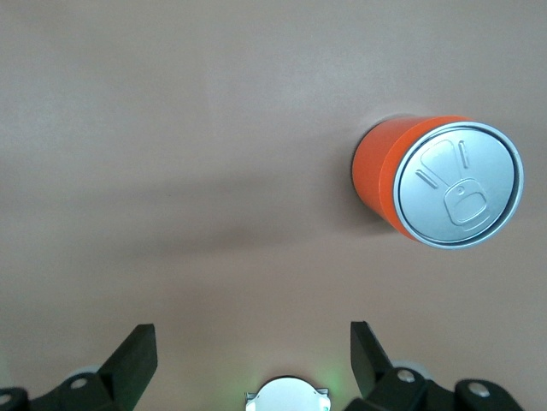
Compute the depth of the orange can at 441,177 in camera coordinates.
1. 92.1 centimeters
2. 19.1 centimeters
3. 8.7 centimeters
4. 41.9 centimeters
4. 41.9 centimeters
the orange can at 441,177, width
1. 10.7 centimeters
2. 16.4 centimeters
2. 16.4 centimeters
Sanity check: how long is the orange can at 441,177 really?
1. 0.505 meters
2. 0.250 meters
2. 0.250 meters
